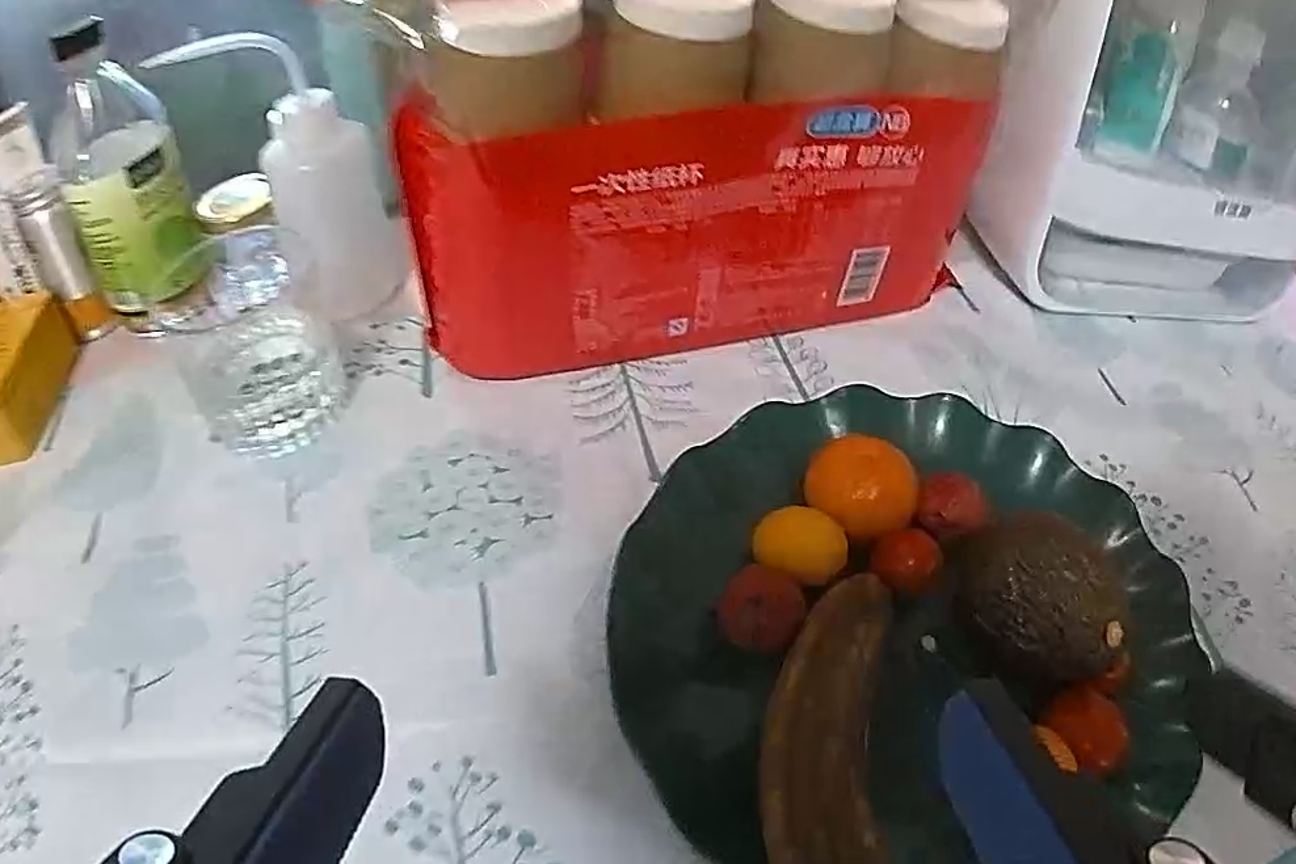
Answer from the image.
**Shove the bottle at 114,147 toward the orange at 865,484: does it go right or left in this picture?**
right

**In a Cartesian frame with y pointing up over the image, would subtracting the y of the bottle at 114,147 from the y of the orange at 865,484 give a positive or negative number?**
negative

**If you slide a sheet of paper up over the printed photo from its bottom edge, which of the orange at 865,484 or the bottle at 114,147 gets hidden first?**
the orange

**If this photo were flipped left-to-right, would the orange at 865,484 appear to the right or left of the bottle at 114,147?**
left

